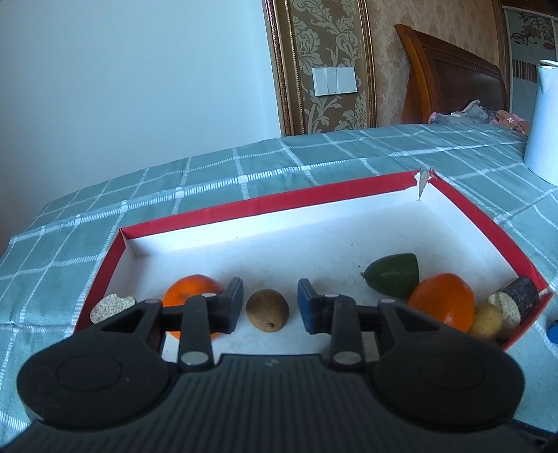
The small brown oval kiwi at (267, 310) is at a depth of 15 cm.
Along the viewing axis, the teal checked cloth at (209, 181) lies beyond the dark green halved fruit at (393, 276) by 22 cm.
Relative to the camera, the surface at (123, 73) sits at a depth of 52 cm.
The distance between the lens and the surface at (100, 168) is 61 cm.
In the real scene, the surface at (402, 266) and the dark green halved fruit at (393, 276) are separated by 1 cm, point to point.
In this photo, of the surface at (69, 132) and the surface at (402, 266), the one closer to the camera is the surface at (402, 266).
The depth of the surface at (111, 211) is 34 cm.
